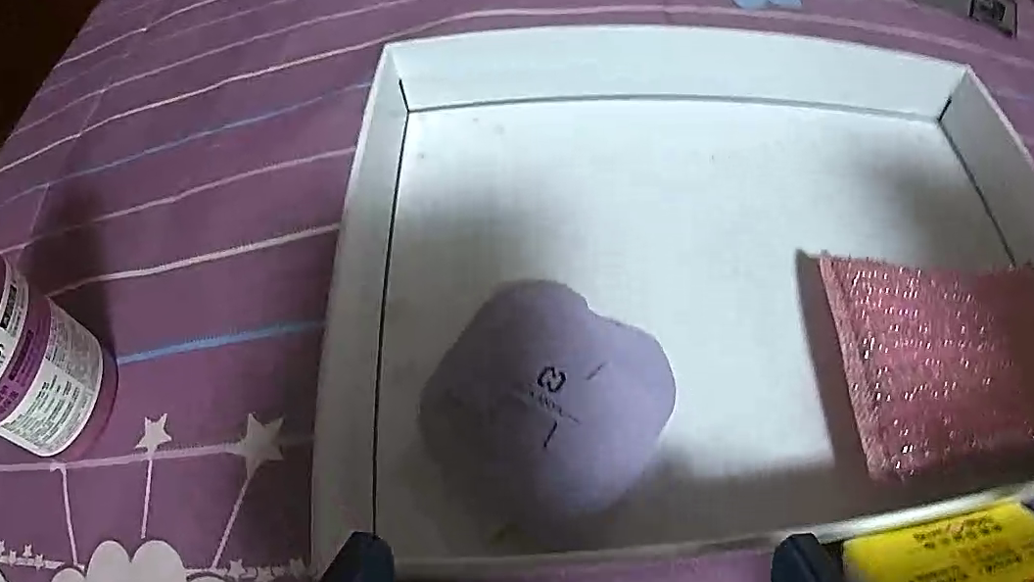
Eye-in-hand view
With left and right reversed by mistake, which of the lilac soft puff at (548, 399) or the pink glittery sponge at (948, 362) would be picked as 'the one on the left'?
The pink glittery sponge.
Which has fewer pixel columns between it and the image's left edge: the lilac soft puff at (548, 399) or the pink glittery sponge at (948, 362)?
The lilac soft puff.
